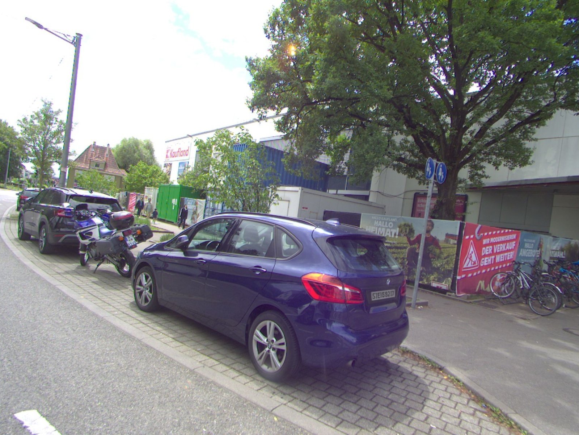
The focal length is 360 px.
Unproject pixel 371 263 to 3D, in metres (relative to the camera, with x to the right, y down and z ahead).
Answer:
(0.94, 0.50, 4.03)

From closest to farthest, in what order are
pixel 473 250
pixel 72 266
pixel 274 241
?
pixel 274 241 < pixel 72 266 < pixel 473 250

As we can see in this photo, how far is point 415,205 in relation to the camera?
2491 centimetres

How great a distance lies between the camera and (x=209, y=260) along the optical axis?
4.36 metres

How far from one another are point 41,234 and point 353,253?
8.45 m

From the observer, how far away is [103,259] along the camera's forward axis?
23.6 ft

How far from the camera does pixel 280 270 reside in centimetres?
355

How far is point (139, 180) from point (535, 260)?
151 feet

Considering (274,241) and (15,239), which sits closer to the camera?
(274,241)

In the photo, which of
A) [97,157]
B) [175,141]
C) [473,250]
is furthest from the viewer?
[97,157]

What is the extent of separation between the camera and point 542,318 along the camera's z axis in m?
8.15

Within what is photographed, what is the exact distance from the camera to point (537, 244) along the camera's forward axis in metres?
12.4

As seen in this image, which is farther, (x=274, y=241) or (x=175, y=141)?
(x=175, y=141)

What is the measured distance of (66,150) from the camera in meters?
17.6

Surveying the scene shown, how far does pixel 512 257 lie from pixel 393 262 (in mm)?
9217

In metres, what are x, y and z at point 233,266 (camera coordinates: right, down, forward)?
(-0.61, 0.52, 3.91)

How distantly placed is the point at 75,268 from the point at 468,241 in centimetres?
969

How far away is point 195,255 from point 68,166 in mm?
18531

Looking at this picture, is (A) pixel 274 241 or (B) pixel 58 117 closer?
(A) pixel 274 241

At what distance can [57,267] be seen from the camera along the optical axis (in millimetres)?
7656

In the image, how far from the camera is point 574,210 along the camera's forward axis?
1775 cm

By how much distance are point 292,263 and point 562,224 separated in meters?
20.3

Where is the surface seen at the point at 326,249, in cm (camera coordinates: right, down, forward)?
(35, 28, 326)
